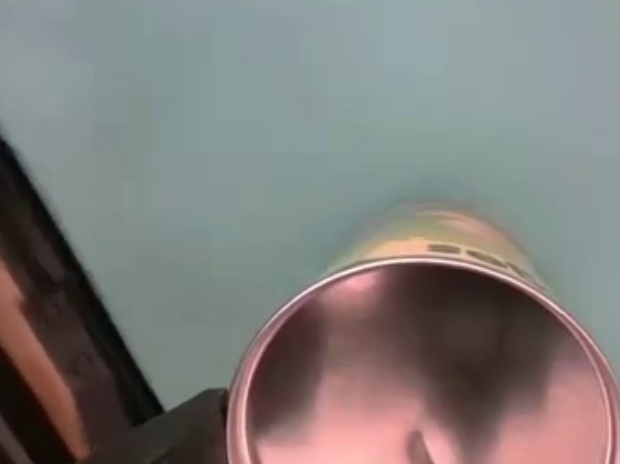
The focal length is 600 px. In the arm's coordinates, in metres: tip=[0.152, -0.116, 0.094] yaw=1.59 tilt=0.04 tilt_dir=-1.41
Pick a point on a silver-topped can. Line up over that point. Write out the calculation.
Silver-topped can: at (426, 435)
Going straight down, the gripper lands at: (417, 415)
Offset right in the image ≈ 0.001 m
Offset up in the image ≈ -0.001 m
Image right, in the arm's axes = (cos(yaw), sin(yaw)) = (cos(1.59), sin(1.59)) = (-0.019, 1.000)
Image up, in the arm's axes = (-sin(yaw), cos(yaw)) = (-1.000, -0.019)
Move = offset right × image right + offset up × image up = 0.001 × (-0.019, 1.000) + (-0.001) × (-1.000, -0.019) = (0.001, 0.001) m
Goal = tip + move = (0.152, -0.116) + (0.001, 0.001) = (0.153, -0.115) m
Distance to move = √(0.001² + 0.001²) = 0.001 m
Lined up already (within 0.02 m)? 0.001 < 0.02, so yes
